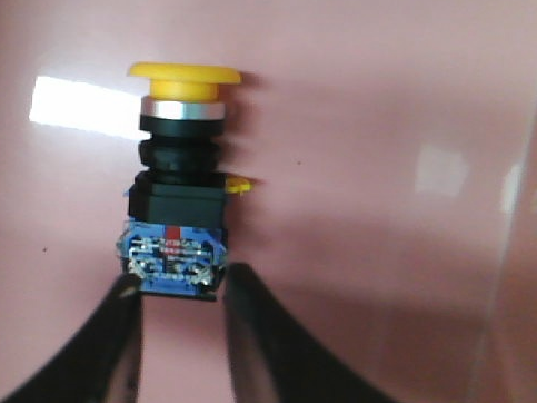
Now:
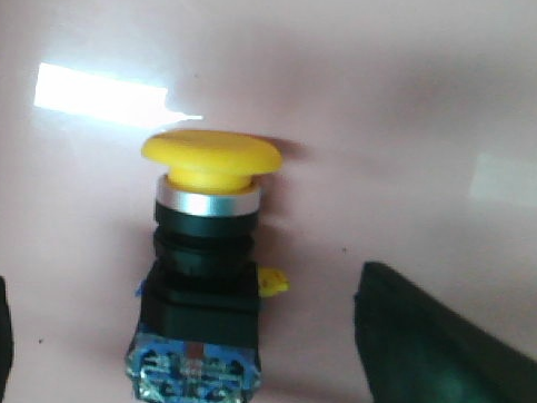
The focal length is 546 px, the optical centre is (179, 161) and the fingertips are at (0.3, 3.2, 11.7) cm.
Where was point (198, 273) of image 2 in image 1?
[174, 168]
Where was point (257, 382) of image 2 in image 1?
[224, 258]
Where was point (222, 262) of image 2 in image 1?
[194, 159]
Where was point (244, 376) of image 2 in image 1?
[213, 254]
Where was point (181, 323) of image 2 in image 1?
[161, 210]
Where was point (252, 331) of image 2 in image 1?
[220, 215]
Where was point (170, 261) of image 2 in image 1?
[152, 160]
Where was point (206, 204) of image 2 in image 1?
[180, 109]
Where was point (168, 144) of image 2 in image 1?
[147, 63]
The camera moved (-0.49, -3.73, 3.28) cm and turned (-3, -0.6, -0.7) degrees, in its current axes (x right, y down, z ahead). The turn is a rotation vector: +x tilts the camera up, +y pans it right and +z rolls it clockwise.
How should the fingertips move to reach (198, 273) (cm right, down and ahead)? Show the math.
Same point in image 1: (174, 168)
Lens distortion: small
Corrected for the turn = (174, 168) rotated by (3, 0.6, 0.7) degrees = (180, 139)
Disparity in y = 139 - 273 = -134 px
Pixels from centre = 139 - 161 = -22 px
Depth = (focal length · move down - pixels from centre · move ahead) / disparity = (546 · (-3.73) - (-22) · 3.28) / (-134) = (-2036.58 - (-72.16)) / (-134) = -1964.42 / (-134) = 14.7 cm
Right of the camera = (x - centre x) · depth / focal length = (198 - 179) · 14.7 / 546 = 0.5 cm
Down from the camera = (y - centre y) · depth / focal length = (273 - 161) · 14.7 / 546 = 3.0 cm
Offset = (right, down, depth) - fingertips = (0.5, 3.0, 14.7) - (0.3, 3.2, 11.7) = (0.2, -0.2, 3.0) cm
Between the fingers? no
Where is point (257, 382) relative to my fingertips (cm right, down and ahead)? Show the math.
Same point in image 1: (224, 258)
Lens distortion: small
Corrected for the turn = (224, 258) rotated by (3, 0.6, 0.7) degrees = (228, 229)
Disparity in y = 229 - 382 = -153 px
Pixels from centre = 229 - 161 = 68 px
Depth = (focal length · move down - pixels from centre · move ahead) / disparity = (546 · (-3.73) - 68 · 3.28) / (-153) = (-2036.58 - 223.04) / (-153) = -2259.62 / (-153) = 14.8 cm
Right of the camera = (x - centre x) · depth / focal length = (257 - 179) · 14.8 / 546 = 2.1 cm
Down from the camera = (y - centre y) · depth / focal length = (382 - 161) · 14.8 / 546 = 6.0 cm
Offset = (right, down, depth) - fingertips = (2.1, 6.0, 14.8) - (0.3, 3.2, 11.7) = (1.8, 2.8, 3.1) cm
Between the fingers? no
